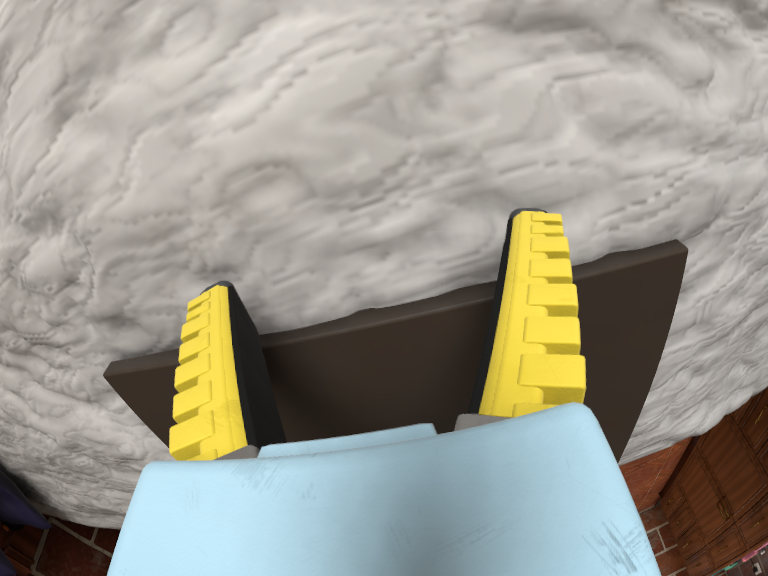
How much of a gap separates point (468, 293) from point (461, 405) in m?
0.07

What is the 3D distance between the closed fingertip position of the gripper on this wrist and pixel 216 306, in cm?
5.8

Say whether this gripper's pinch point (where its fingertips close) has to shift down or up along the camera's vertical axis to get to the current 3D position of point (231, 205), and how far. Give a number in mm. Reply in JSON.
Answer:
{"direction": "up", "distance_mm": 30}

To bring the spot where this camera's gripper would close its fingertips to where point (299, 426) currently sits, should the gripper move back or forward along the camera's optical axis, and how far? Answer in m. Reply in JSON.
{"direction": "forward", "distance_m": 0.065}

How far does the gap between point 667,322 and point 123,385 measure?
1.077 feet

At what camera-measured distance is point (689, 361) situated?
0.690ft

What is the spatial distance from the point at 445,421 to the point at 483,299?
86mm

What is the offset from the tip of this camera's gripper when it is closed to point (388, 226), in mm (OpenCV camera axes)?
(6, -21, 11)

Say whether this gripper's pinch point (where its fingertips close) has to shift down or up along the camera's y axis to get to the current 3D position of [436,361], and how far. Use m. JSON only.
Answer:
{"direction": "down", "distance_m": 0.040}

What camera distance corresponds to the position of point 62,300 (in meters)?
0.17

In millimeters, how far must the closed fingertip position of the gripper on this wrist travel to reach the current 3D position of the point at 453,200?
47

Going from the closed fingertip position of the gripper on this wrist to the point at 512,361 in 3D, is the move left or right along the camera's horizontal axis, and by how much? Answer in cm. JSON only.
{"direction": "right", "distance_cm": 3.0}

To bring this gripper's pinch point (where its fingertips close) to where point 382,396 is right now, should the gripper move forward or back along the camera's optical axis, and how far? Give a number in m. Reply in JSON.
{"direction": "forward", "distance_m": 0.051}

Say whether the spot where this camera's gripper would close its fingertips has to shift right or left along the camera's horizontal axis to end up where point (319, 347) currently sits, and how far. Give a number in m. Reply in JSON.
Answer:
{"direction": "left", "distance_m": 0.025}

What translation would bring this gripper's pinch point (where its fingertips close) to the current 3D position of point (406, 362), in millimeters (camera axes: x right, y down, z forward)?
(15, 40, 38)

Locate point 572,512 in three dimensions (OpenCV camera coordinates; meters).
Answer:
(0.022, 0.026, 0.034)

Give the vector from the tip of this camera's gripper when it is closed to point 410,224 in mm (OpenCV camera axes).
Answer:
(15, -22, 12)

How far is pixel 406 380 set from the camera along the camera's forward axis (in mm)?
185

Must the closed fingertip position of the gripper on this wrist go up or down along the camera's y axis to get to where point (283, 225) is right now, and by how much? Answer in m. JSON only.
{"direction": "up", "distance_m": 0.021}

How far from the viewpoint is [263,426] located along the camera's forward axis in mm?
83
